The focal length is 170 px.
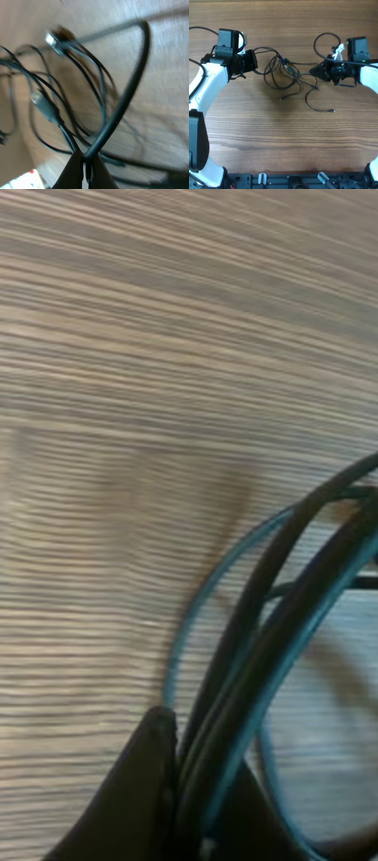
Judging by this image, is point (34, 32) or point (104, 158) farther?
point (34, 32)

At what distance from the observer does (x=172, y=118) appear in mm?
117

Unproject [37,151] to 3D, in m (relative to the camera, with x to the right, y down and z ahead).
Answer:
(-0.212, 0.212, 0.640)

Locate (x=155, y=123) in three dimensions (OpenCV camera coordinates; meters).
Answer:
(0.045, 0.021, 0.129)

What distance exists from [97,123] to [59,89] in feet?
0.28

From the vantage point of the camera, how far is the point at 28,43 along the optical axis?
283mm

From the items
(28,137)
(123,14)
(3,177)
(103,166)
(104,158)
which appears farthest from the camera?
(3,177)

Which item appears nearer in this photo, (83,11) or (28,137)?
(83,11)

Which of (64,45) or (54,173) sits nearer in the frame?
(64,45)

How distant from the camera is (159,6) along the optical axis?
9.5 centimetres

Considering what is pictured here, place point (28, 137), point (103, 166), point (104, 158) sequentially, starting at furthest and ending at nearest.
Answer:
point (28, 137)
point (104, 158)
point (103, 166)

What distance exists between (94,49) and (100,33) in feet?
0.06

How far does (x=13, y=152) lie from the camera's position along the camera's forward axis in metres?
0.86

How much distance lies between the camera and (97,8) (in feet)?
0.43

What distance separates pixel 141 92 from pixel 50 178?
25.18 inches

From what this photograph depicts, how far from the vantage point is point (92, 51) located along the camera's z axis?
0.16m

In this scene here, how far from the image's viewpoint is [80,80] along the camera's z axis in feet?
0.63

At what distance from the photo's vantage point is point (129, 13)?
112 mm

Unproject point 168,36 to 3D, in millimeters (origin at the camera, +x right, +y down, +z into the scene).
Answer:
(41, -32, 98)

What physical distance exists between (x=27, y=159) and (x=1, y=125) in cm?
23.7

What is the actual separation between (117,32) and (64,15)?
0.07 m

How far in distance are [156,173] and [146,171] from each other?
0.040ft

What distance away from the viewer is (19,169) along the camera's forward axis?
872 mm
